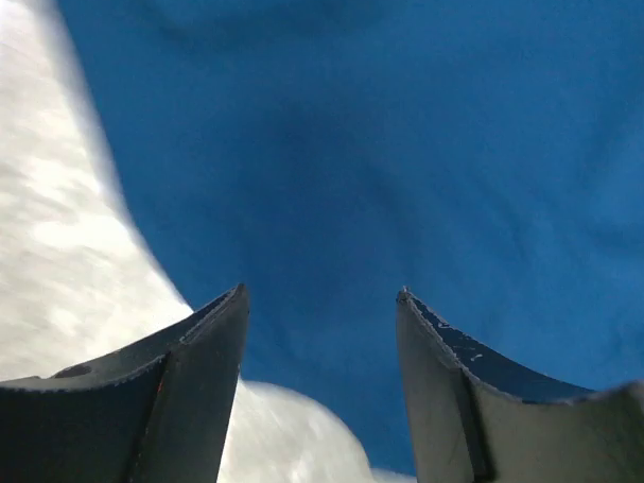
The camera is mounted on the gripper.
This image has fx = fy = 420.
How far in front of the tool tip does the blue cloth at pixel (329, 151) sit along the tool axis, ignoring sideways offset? 5.7 inches
